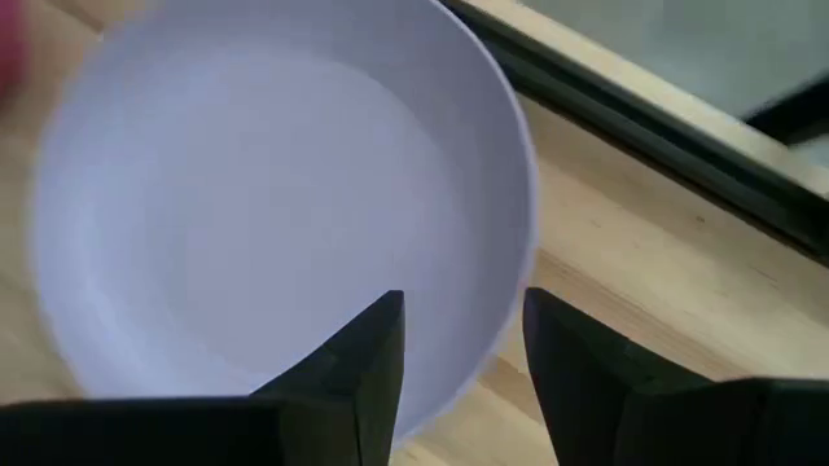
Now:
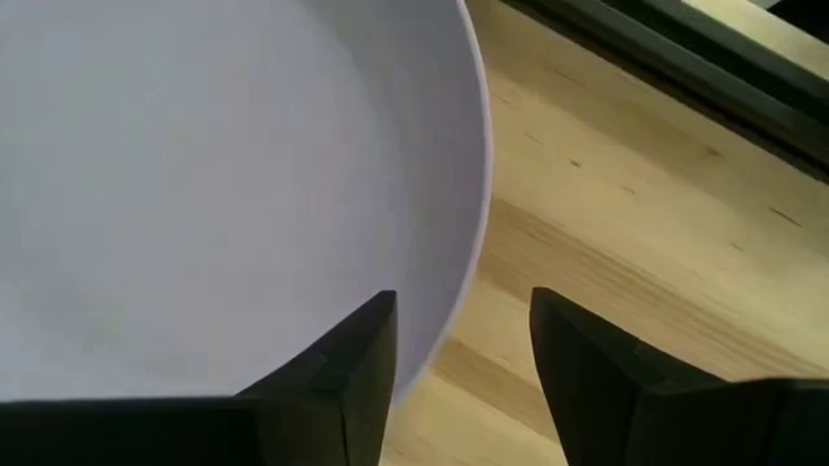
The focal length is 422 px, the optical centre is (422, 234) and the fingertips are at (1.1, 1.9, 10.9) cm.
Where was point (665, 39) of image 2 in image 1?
[655, 135]
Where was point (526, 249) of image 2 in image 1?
[553, 285]
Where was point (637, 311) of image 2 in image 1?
[642, 338]
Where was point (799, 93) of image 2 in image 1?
[755, 178]
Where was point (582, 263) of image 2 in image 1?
[597, 299]
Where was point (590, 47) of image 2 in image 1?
[599, 135]
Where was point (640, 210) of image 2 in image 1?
[644, 261]
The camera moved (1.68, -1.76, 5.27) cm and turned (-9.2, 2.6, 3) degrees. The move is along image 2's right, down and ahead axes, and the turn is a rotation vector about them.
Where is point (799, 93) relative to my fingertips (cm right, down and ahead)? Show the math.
In image 1: (755, 178)
Lens distortion: small
Corrected for the turn = (755, 178) rotated by (9.2, -2.6, -3) degrees = (732, 93)
Shift in x = 732 - 799 = -67 px
Pixels from centre = 732 - 422 = 310 px
Depth = (focal length · move right - pixels from centre · move ahead) / shift = (422 · 1.68 - 310 · 5.27) / (-67) = (708.96 - 1633.7) / (-67) = -924.74 / (-67) = 13.8 cm
Right of the camera ≈ 12.5 cm
Down from the camera ≈ -4.6 cm
Offset = (right, down, depth) - fingertips = (12.5, -4.6, 13.8) - (1.1, 1.9, 10.9) = (11.4, -6.5, 2.9) cm
Between the fingers? no
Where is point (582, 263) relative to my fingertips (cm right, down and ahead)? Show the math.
In image 1: (597, 299)
Lens distortion: small
Corrected for the turn = (597, 299) rotated by (9.2, -2.6, -3) degrees = (575, 222)
Shift in y = 222 - 263 = -41 px
Pixels from centre = 222 - 234 = -12 px
Depth = (focal length · move down - pixels from centre · move ahead) / shift = (422 · (-1.76) - (-12) · 5.27) / (-41) = (-742.72 - (-63.24)) / (-41) = -679.48 / (-41) = 16.6 cm
Right of the camera = (x - centre x) · depth / focal length = (582 - 422) · 16.6 / 422 = 6.3 cm
Down from the camera = (y - centre y) · depth / focal length = (263 - 234) · 16.6 / 422 = 1.1 cm
Offset = (right, down, depth) - fingertips = (6.3, 1.1, 16.6) - (1.1, 1.9, 10.9) = (5.2, -0.8, 5.7) cm
Between the fingers? no
